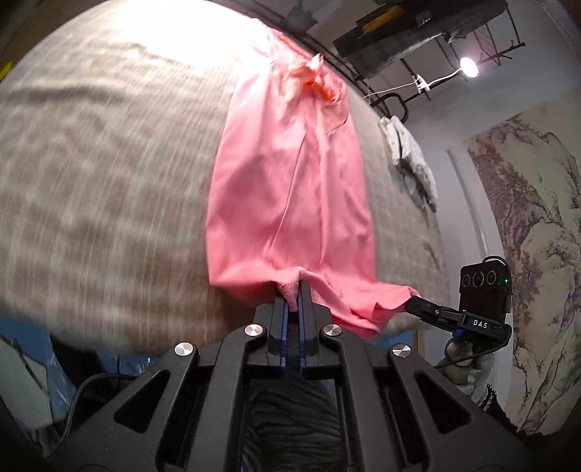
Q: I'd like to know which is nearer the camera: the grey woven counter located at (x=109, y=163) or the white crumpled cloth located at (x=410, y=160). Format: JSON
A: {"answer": "grey woven counter"}
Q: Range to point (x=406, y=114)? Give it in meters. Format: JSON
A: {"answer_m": 1.091}
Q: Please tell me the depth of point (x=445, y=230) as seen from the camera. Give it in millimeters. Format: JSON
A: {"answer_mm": 1100}
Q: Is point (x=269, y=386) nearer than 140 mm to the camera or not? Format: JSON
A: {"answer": false}
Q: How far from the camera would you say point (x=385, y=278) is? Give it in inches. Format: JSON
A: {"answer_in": 11.9}
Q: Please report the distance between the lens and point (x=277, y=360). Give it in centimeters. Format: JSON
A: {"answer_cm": 6.6}
